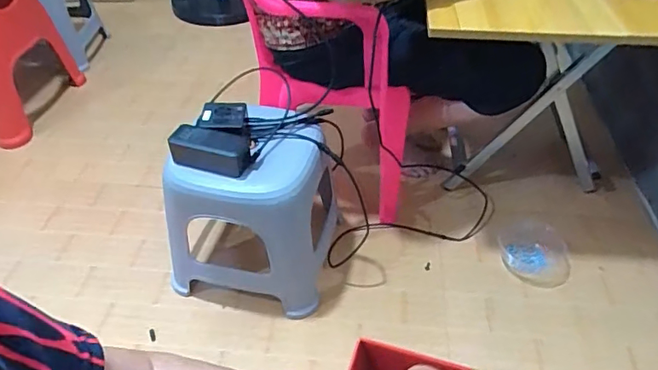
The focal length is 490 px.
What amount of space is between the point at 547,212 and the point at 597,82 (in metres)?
0.448

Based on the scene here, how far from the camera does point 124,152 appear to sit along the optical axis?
1348 millimetres

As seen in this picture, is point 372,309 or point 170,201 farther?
point 372,309

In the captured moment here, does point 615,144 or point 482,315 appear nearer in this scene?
point 482,315

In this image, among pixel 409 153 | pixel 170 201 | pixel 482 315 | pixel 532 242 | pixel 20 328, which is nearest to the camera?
pixel 20 328

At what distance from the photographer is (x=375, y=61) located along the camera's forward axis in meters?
0.908

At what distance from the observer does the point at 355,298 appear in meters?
1.016

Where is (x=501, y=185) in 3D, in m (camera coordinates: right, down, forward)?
(0.448, 0.001, 1.275)

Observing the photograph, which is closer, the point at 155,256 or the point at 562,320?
the point at 562,320

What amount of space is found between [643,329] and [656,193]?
1.207 ft

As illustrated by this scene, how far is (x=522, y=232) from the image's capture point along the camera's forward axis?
1076 mm

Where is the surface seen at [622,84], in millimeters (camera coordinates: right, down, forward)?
(787, -268, 1316)

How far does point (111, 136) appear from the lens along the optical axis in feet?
4.578

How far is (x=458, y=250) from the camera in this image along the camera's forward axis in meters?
1.101

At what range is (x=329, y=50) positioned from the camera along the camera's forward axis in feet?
3.114

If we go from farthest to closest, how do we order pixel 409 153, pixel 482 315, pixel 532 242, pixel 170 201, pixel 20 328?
pixel 409 153, pixel 532 242, pixel 482 315, pixel 170 201, pixel 20 328

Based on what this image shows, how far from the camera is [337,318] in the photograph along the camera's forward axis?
3.238 ft

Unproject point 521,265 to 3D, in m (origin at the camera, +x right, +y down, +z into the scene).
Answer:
(0.417, 0.175, 1.066)

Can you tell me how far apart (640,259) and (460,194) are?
0.406 m

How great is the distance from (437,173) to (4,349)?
3.814ft

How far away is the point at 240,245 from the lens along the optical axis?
3.667 ft

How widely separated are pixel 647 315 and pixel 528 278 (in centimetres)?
22.5

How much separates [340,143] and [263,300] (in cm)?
35.5
